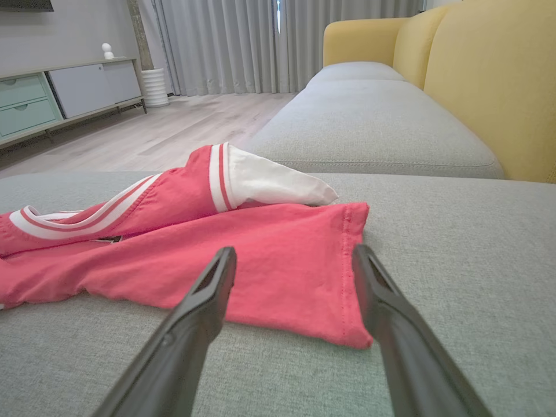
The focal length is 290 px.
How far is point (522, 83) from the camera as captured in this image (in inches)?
21.67

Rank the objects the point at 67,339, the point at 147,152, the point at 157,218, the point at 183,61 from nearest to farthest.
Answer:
the point at 67,339 → the point at 157,218 → the point at 147,152 → the point at 183,61

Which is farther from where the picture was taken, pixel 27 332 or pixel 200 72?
pixel 200 72

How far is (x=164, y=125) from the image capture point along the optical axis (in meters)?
2.389

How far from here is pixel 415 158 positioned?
541 mm

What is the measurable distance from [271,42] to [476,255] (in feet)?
11.913

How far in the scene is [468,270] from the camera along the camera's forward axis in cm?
21.1

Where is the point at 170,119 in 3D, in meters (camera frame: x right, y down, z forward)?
(-0.941, -0.782, 2.616)

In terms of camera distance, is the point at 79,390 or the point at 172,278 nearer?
the point at 79,390

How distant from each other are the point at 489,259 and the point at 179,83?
13.545ft

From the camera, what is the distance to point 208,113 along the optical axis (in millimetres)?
2713

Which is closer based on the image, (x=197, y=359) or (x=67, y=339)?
(x=197, y=359)

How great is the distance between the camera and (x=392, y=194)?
333 mm

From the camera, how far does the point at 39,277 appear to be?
21.5 cm

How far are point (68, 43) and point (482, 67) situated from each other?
2988 millimetres

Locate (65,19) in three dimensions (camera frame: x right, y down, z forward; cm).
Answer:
(-171.5, -152.4, 241.4)

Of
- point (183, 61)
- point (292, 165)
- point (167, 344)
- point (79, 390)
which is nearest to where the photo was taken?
point (167, 344)

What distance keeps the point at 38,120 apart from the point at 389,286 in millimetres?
2482

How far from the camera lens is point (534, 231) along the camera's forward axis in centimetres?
25.0

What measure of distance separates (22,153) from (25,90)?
433 millimetres

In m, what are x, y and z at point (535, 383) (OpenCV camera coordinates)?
(0.138, 0.093, 0.135)

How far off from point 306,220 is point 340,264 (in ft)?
0.151

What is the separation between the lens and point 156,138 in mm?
2083
